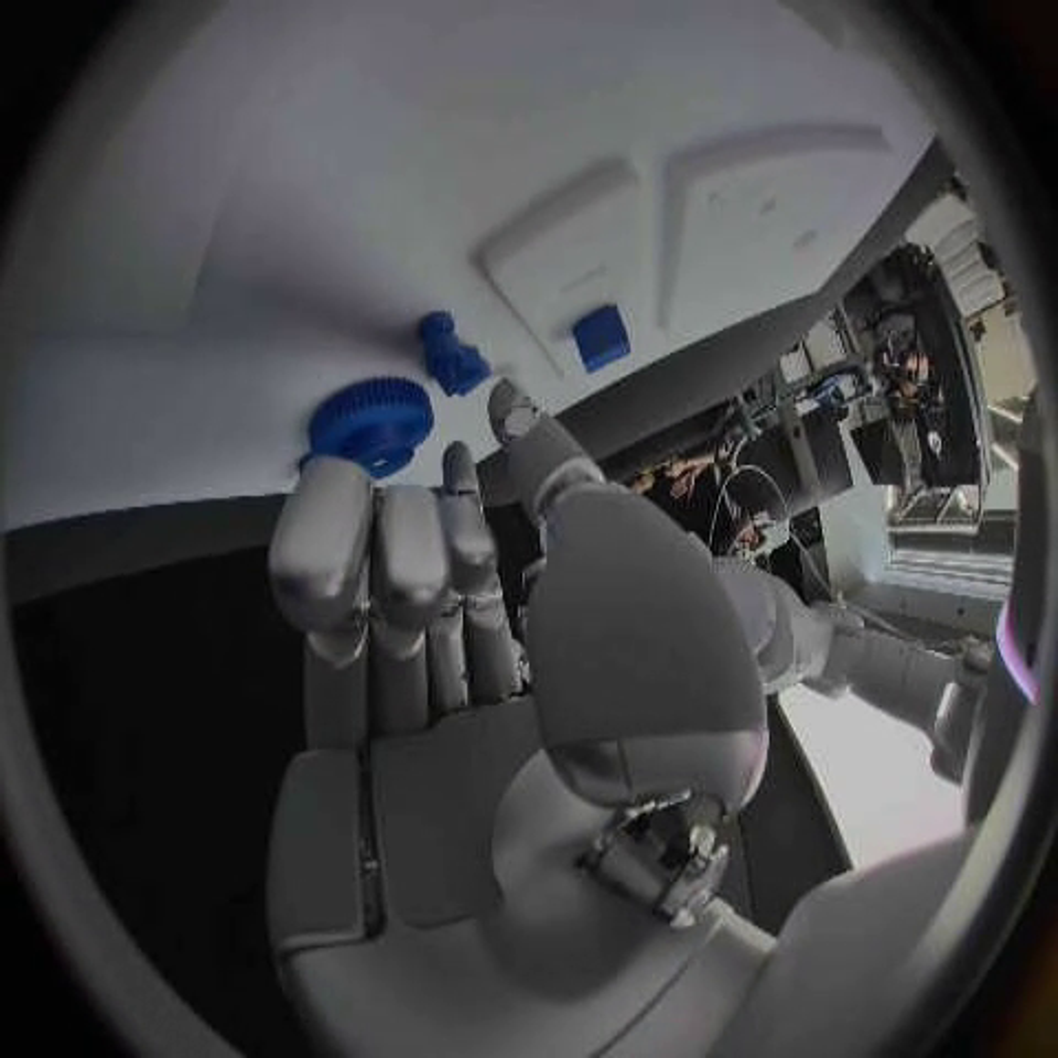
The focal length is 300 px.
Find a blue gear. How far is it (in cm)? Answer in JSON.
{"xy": [369, 422], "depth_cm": 11.1}
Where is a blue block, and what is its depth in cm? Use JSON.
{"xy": [600, 336], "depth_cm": 11.0}
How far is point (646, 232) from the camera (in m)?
0.081
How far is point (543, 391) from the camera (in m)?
0.186
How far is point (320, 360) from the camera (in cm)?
8.1
